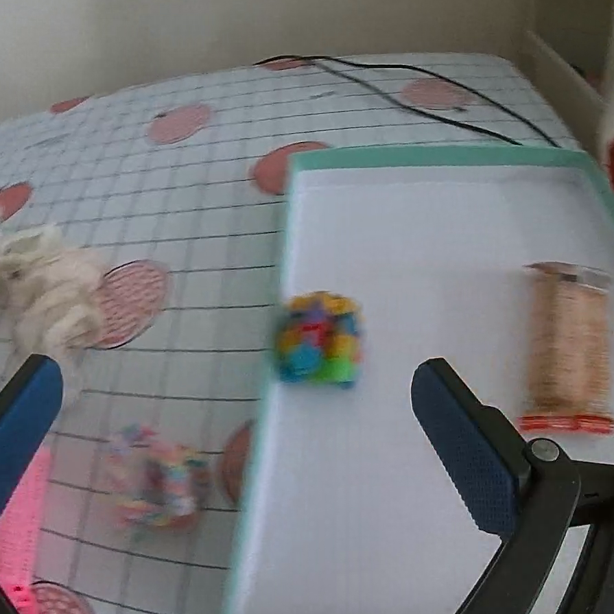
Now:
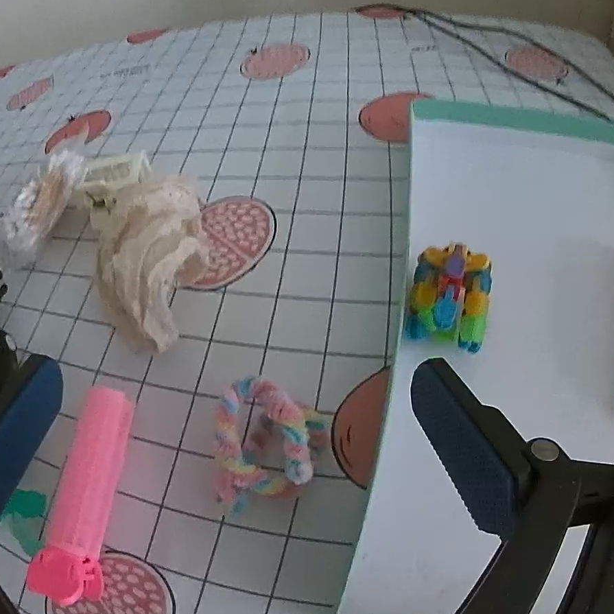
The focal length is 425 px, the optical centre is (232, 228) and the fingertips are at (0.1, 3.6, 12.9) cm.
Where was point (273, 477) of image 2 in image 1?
[162, 511]
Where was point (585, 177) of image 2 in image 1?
[478, 203]
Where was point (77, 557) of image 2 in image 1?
[8, 584]
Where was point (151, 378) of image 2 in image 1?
[63, 428]
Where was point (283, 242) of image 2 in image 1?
[176, 300]
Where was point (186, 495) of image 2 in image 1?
[98, 530]
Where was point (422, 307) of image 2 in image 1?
[287, 354]
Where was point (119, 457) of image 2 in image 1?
[40, 498]
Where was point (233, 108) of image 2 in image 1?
[138, 174]
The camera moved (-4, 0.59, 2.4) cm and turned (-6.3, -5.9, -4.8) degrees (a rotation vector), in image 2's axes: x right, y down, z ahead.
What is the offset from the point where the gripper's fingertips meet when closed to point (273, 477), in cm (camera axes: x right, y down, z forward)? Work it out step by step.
Match in image 1: (162, 511)
Lens distortion: too large to triangulate
Depth by eye ~ 15.8 cm
Right of the camera ~ 1.7 cm
Down from the camera ~ 10.6 cm
Offset = (right, down, depth) - fingertips = (1.7, 10.6, 15.8) - (0.1, 3.6, 12.9) = (1.6, 7.0, 2.9) cm
Between the fingers? no
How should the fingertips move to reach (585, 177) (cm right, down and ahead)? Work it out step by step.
Match in image 1: (478, 203)
Lens distortion: too large to triangulate
Depth by eye ~ 20.4 cm
Right of the camera ~ 23.0 cm
Down from the camera ~ -3.4 cm
Offset = (right, down, depth) - fingertips = (23.0, -3.4, 20.4) - (0.1, 3.6, 12.9) = (22.9, -7.0, 7.5) cm
Between the fingers? no
